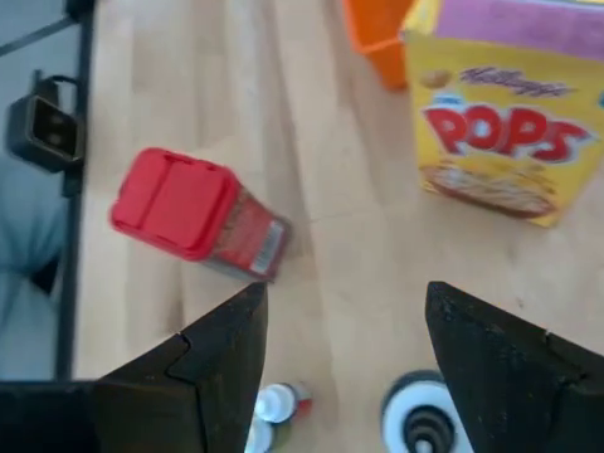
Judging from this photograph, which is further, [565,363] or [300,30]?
[300,30]

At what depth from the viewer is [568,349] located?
0.219 ft

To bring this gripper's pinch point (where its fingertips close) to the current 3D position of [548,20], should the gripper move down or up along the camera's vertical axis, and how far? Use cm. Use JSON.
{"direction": "up", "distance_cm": 7.7}

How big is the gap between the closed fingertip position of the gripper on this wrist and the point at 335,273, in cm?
13.6

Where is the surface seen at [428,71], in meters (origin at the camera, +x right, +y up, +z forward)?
(0.046, 0.056, 0.146)

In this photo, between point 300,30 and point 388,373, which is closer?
point 388,373

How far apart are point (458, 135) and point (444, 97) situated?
0.90 inches

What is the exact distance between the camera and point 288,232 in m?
0.262

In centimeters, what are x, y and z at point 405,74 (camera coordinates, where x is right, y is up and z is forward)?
(6.3, 9.2, 24.7)

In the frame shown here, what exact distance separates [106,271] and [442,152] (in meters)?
0.249

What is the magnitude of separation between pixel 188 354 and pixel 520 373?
0.179 feet

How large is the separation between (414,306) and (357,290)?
3.3cm

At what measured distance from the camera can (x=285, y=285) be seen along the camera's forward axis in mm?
252

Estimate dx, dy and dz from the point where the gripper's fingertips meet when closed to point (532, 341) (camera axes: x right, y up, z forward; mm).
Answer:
(29, -1, -39)

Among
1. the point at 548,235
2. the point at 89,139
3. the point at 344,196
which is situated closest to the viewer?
the point at 548,235

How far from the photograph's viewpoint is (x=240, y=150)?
0.295 metres

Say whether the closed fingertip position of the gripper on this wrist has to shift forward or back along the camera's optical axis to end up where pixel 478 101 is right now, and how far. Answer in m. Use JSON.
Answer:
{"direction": "forward", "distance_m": 0.039}

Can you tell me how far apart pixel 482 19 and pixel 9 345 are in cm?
75.7

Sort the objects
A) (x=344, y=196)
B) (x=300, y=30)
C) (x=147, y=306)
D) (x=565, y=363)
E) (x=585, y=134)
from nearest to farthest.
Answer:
(x=565, y=363) → (x=585, y=134) → (x=344, y=196) → (x=147, y=306) → (x=300, y=30)

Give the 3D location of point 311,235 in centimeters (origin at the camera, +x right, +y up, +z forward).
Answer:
(0.6, -0.6, 25.6)

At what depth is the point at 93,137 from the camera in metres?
0.351

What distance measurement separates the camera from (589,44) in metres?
0.109

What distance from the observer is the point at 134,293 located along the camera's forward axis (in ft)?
0.945

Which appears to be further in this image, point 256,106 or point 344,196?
point 256,106

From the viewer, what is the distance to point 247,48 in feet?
1.060

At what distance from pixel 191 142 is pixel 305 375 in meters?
0.190

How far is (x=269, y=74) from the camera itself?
30.8 centimetres
